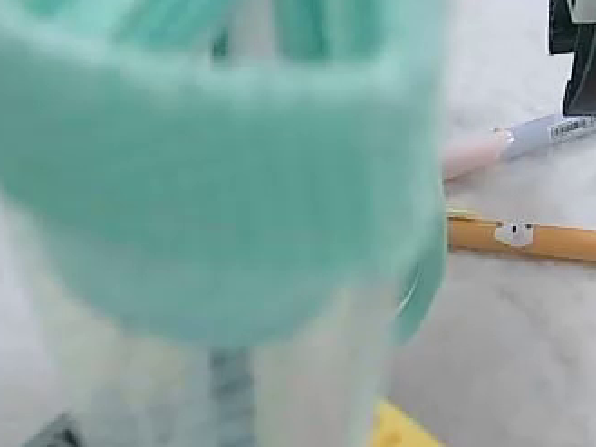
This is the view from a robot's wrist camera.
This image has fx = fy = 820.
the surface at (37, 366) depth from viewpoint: 28.2 cm.
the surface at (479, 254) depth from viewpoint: 30.4 cm.
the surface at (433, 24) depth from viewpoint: 38.4 cm.
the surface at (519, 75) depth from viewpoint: 37.4 cm.
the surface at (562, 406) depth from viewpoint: 26.0 cm.
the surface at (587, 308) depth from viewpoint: 28.5 cm.
